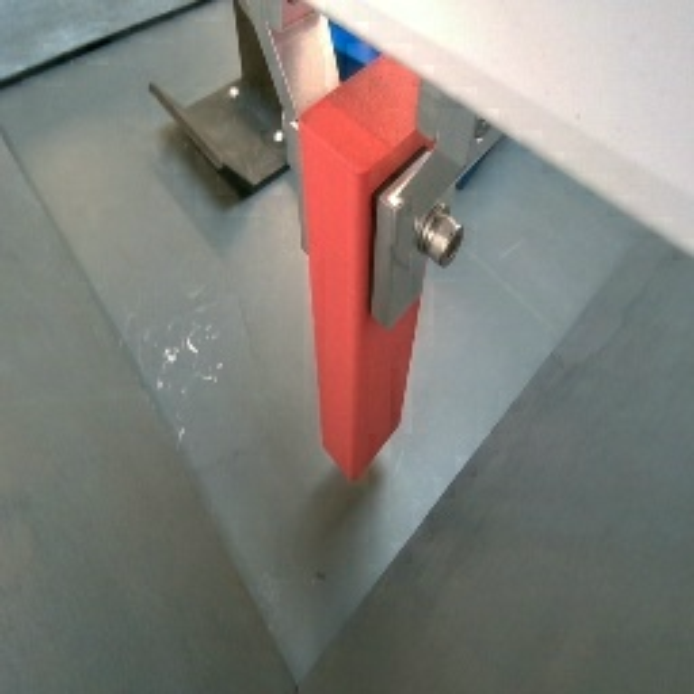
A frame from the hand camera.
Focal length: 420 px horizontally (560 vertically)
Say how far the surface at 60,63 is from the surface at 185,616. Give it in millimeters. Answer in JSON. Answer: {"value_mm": 493}
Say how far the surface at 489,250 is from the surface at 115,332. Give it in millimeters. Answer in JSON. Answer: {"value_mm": 296}
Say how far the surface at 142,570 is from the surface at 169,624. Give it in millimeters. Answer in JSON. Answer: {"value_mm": 23}
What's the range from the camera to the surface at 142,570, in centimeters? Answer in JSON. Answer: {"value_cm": 19.4}
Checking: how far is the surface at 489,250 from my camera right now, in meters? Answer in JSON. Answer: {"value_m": 0.351}
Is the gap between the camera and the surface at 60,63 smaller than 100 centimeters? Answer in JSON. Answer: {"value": true}
